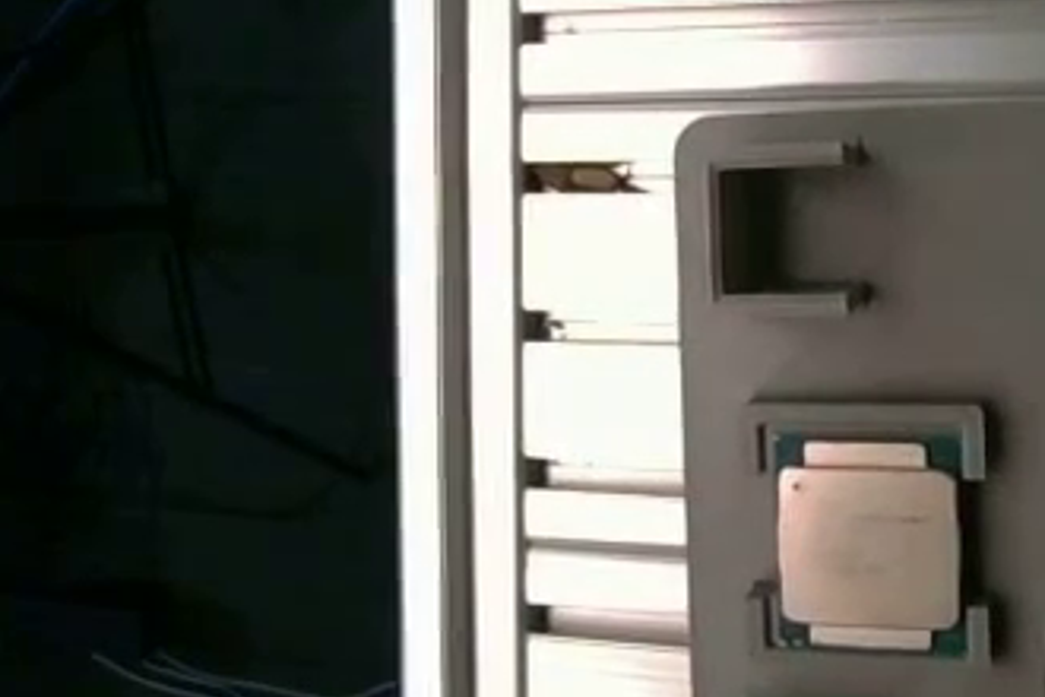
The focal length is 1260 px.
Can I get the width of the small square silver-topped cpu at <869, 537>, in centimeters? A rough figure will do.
Around 4 cm, I'd say.
